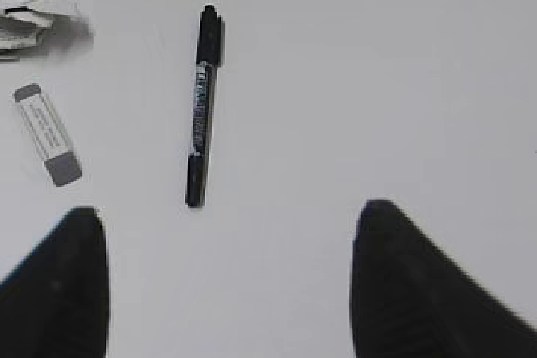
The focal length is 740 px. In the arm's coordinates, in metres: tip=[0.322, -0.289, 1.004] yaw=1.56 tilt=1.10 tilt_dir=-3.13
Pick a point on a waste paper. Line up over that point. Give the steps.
Waste paper: at (3, 25)
Spot straight below the gripper: below the image
Gap right in the image: about -0.138 m
Gap up in the image: about 0.261 m
Image right, in the arm's axes = (cos(yaw), sin(yaw)) = (cos(1.56), sin(1.56)) = (0.011, 1.000)
Image up, in the arm's axes = (-sin(yaw), cos(yaw)) = (-1.000, 0.011)
Move = gap right * image right + gap up * image up = -0.138 * (0.011, 1.000) + 0.261 * (-1.000, 0.011) = (-0.263, -0.135) m
Goal = tip + move = (0.322, -0.289) + (-0.263, -0.135) = (0.059, -0.424) m
Distance to move = sqrt((-0.263)^2 + (-0.135)^2) = 0.296 m
Lined up already (within 0.02 m)? 0.296 >= 0.02, so no
